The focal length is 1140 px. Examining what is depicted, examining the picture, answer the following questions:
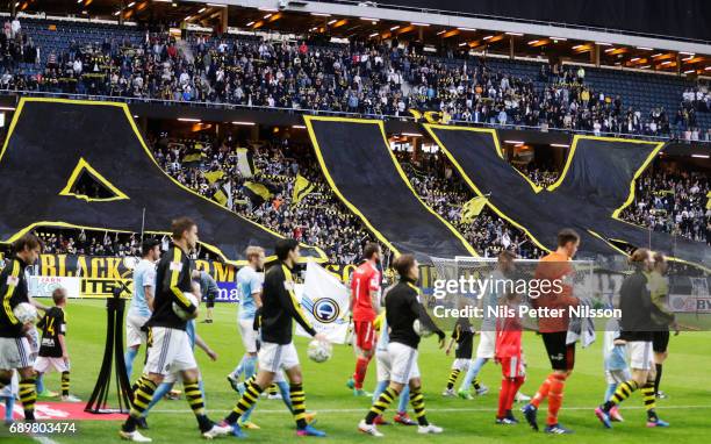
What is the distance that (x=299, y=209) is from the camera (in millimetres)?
53938

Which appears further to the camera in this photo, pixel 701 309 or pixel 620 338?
pixel 701 309

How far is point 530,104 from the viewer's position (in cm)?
6644

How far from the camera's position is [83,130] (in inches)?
2028

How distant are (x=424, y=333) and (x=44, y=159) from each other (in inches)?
1504

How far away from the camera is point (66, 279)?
4244 centimetres

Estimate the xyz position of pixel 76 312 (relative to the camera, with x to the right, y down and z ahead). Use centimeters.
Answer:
(-850, 274, 3481)

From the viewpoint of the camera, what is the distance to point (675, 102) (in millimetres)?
75500

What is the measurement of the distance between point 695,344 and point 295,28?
44.5 metres

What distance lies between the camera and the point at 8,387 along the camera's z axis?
43.3ft

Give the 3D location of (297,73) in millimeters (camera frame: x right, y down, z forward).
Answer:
(-3070, -7908, 61094)

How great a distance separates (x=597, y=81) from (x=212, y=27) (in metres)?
24.9

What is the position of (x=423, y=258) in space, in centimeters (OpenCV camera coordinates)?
(282, 152, 4741)

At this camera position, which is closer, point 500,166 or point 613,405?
point 613,405

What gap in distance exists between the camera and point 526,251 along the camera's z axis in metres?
54.8

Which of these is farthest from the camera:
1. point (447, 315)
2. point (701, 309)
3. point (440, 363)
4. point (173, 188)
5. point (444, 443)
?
point (173, 188)

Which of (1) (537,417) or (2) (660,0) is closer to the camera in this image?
(1) (537,417)

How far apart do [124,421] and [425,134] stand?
4713 cm

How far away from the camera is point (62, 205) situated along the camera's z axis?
157 feet

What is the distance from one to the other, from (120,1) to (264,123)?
1346 cm

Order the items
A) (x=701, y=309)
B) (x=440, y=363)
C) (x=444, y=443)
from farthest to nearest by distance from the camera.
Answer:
1. (x=701, y=309)
2. (x=440, y=363)
3. (x=444, y=443)

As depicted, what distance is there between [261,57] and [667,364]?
39179mm

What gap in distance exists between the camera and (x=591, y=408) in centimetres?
1784
